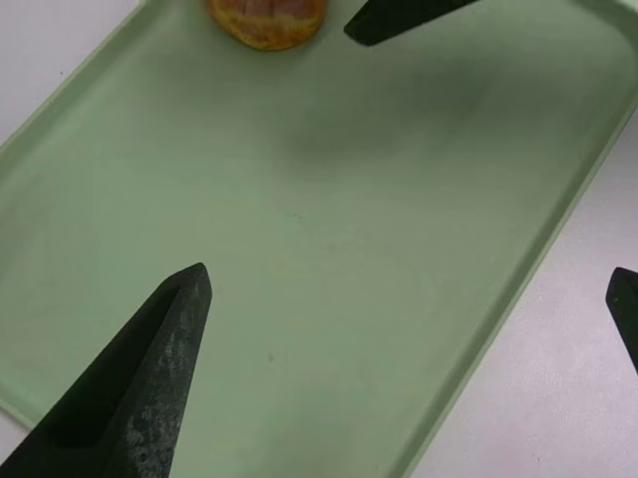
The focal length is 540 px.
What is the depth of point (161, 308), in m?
0.101
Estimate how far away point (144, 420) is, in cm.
8.4
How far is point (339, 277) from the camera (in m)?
0.279
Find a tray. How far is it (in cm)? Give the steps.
Pixel: (364, 175)
Opposite edges: (73, 73), (494, 331)
Span in pixels = sqrt((494 - 73)^2 + (331 - 73)^2) = 494 px
True span ≈ 27.0 cm
Depth = focal length * true span / span in pixels = 540 * 27.0 / 494 = 29.5 cm
